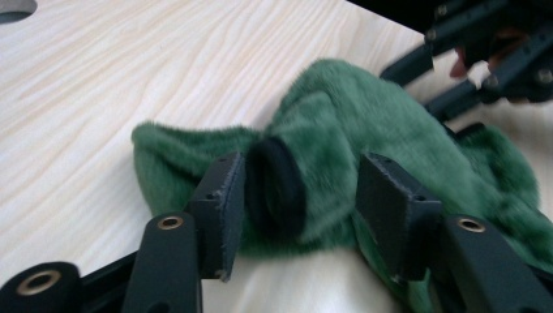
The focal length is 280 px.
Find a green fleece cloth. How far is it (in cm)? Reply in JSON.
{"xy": [346, 115], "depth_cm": 15.8}
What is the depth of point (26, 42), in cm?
21.9
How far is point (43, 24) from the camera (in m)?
0.233
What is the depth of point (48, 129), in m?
0.181
